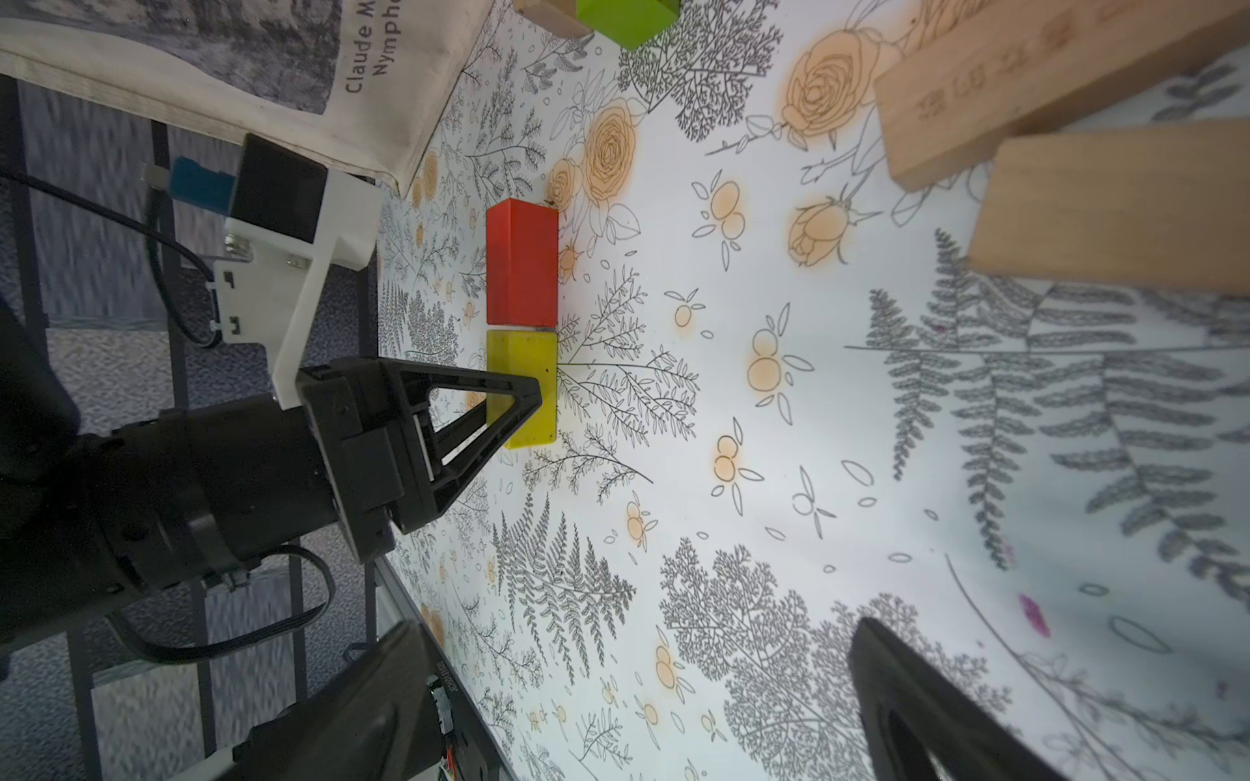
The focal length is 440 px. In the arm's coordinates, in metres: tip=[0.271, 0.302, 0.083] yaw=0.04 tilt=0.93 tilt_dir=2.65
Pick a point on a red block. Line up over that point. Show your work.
Red block: at (523, 226)
Where the gripper would land: (803, 554)
Error right in the picture ≈ -0.143 m
Error up in the picture ≈ 0.126 m
Picture right, in the arm's axes = (cos(yaw), sin(yaw)) = (cos(0.04), sin(0.04)) = (0.999, 0.040)
Picture up, in the arm's axes = (-sin(yaw), cos(yaw)) = (-0.040, 0.999)
Move = error right × picture right + error up × picture up = -0.143 × (0.999, 0.040) + 0.126 × (-0.040, 0.999) = (-0.148, 0.120) m
Goal = tip + move = (0.271, 0.302) + (-0.148, 0.120) = (0.123, 0.422) m
Distance to move = √((-0.148)² + 0.120²) = 0.191 m
Lined up to begin with (within 0.02 m)? 0.191 ≥ 0.02, so no
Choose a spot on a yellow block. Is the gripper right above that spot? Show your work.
Yellow block: at (518, 351)
Where the gripper would land: (803, 554)
Error right in the picture ≈ -0.146 m
Error up in the picture ≈ 0.065 m
Picture right, in the arm's axes = (cos(yaw), sin(yaw)) = (cos(0.04), sin(0.04)) = (0.999, 0.040)
Picture up, in the arm's axes = (-sin(yaw), cos(yaw)) = (-0.040, 0.999)
Move = error right × picture right + error up × picture up = -0.146 × (0.999, 0.040) + 0.065 × (-0.040, 0.999) = (-0.148, 0.059) m
Goal = tip + move = (0.271, 0.302) + (-0.148, 0.059) = (0.123, 0.361) m
Distance to move = √((-0.148)² + 0.059²) = 0.159 m
Lined up (within 0.02 m)? 0.159 ≥ 0.02, so no
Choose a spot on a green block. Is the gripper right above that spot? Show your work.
Green block: at (622, 25)
Where the gripper would land: (803, 554)
Error right in the picture ≈ -0.073 m
Error up in the picture ≈ 0.187 m
Picture right, in the arm's axes = (cos(yaw), sin(yaw)) = (cos(0.04), sin(0.04)) = (0.999, 0.040)
Picture up, in the arm's axes = (-sin(yaw), cos(yaw)) = (-0.040, 0.999)
Move = error right × picture right + error up × picture up = -0.073 × (0.999, 0.040) + 0.187 × (-0.040, 0.999) = (-0.080, 0.184) m
Goal = tip + move = (0.271, 0.302) + (-0.080, 0.184) = (0.191, 0.486) m
Distance to move = √((-0.080)² + 0.184²) = 0.201 m
Lined up (within 0.02 m)? 0.201 ≥ 0.02, so no
